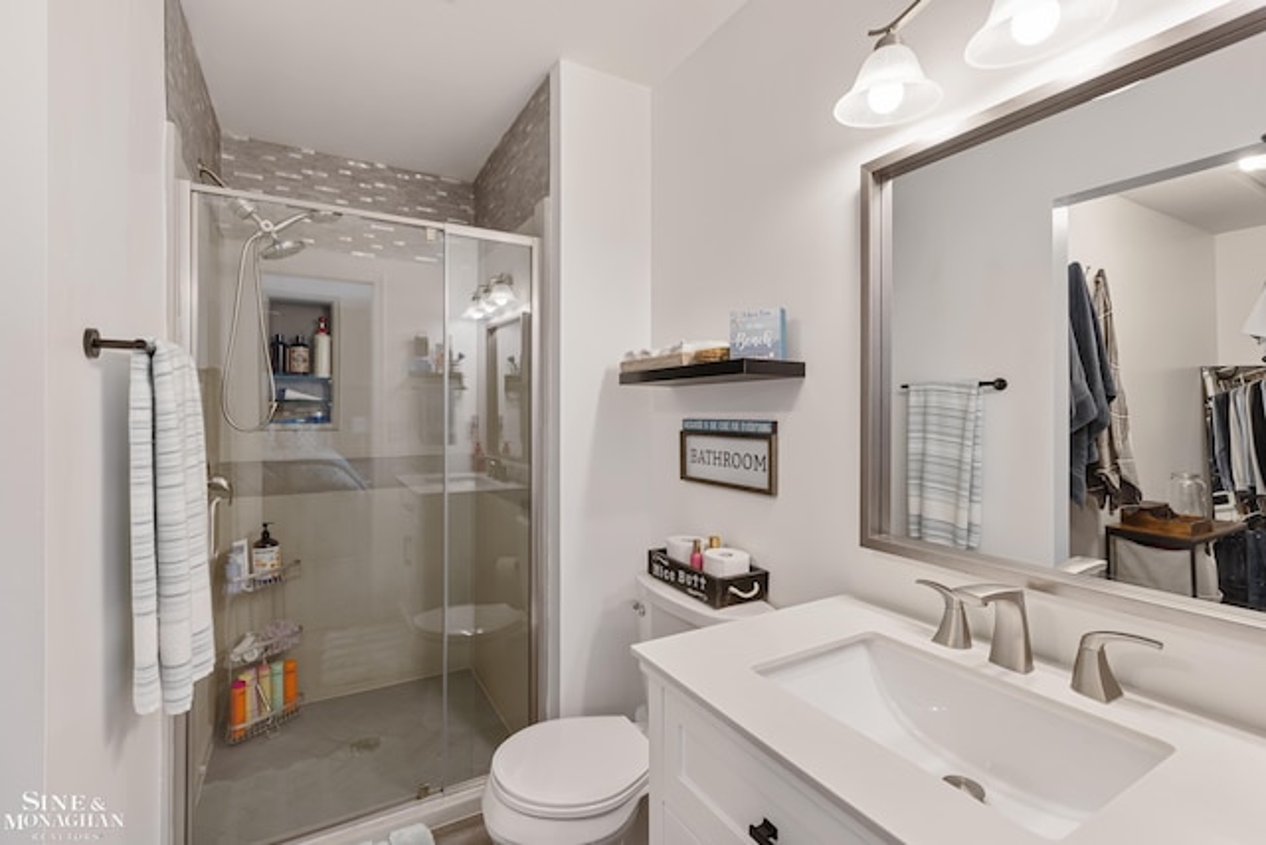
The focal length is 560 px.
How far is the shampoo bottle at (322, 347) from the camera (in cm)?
186.8
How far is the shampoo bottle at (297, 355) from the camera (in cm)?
183.2
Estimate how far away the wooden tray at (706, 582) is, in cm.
150.5
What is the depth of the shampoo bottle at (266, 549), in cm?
187.4
